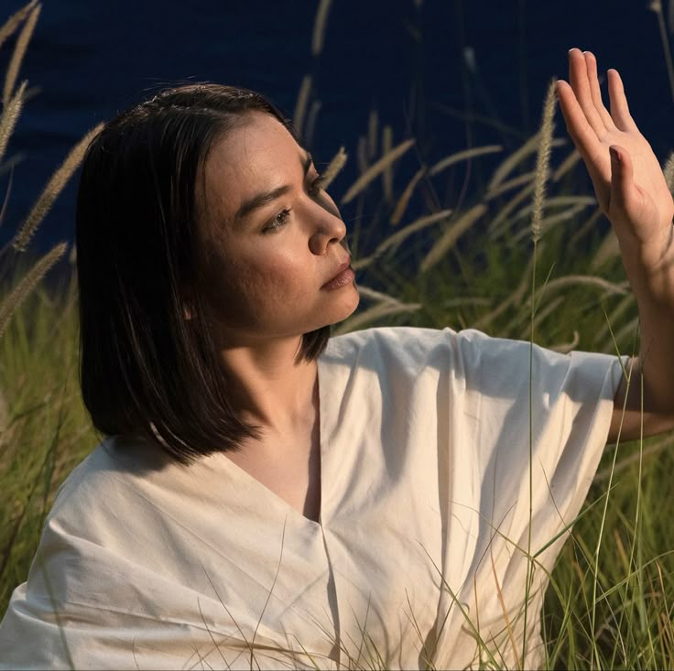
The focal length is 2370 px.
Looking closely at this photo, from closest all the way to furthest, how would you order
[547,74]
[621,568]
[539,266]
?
[621,568], [539,266], [547,74]

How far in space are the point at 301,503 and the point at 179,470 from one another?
20 cm

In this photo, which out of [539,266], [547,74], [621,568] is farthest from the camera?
[547,74]

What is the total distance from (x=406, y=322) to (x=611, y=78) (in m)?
2.32

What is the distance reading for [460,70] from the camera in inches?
278

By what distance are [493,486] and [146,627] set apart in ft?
1.91

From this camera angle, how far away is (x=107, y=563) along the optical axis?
3287 mm

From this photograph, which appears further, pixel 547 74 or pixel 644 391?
pixel 547 74

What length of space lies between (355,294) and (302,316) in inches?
3.2

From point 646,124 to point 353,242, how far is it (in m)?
1.27

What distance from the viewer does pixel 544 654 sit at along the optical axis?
321 cm

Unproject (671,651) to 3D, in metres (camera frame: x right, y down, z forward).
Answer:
(0.41, 0.38, 2.87)

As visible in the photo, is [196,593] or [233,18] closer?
[196,593]

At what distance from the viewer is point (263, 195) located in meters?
3.28

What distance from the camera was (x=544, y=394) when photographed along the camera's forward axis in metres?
3.59

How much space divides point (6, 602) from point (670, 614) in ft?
4.09

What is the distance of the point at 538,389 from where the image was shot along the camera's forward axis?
3611 millimetres

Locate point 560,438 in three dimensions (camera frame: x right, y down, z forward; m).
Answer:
(0.33, 0.15, 3.54)

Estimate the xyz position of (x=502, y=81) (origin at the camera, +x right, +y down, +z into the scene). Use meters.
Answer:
(0.51, -0.78, 7.25)

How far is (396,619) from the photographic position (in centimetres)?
326

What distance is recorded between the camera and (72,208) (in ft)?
21.8

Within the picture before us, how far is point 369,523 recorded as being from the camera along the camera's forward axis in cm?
337
